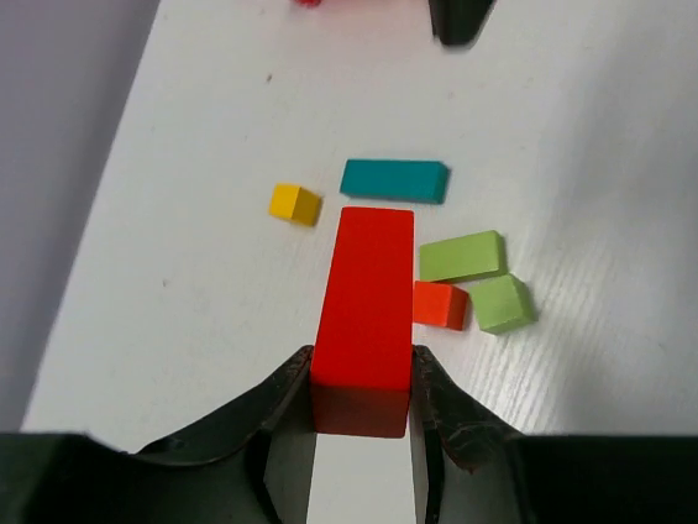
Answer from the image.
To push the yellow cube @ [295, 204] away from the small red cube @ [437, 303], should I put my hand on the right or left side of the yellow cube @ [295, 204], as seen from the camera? Right
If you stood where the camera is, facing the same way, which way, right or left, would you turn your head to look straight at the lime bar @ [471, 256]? Right
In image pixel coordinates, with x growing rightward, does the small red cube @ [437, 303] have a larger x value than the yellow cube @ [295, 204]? Yes
